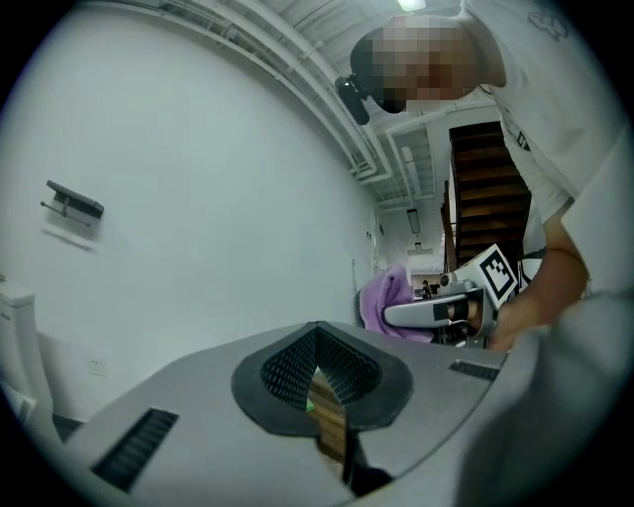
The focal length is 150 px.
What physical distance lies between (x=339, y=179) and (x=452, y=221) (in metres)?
2.29

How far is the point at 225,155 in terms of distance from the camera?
66.0 centimetres

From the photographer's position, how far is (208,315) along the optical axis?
569mm

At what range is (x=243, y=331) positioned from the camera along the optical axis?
2.259 ft

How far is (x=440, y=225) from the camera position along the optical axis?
3.05 m

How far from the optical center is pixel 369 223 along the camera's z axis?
2.21 m

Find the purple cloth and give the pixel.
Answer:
[380, 303]

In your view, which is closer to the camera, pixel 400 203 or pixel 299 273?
pixel 299 273

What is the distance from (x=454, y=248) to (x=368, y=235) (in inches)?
66.85

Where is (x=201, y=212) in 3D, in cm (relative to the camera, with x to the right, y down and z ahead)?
(-52.9, -18.1, 58.0)

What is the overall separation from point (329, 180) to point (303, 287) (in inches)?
42.41

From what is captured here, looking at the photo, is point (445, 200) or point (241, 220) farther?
point (445, 200)

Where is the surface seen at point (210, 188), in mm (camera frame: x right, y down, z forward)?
(-517, -308, 611)

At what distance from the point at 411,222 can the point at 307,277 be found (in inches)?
117.78

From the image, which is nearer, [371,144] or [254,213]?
[254,213]

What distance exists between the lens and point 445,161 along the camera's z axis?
4.691 ft

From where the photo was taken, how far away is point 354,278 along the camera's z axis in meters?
1.68

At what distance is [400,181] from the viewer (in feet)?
7.04
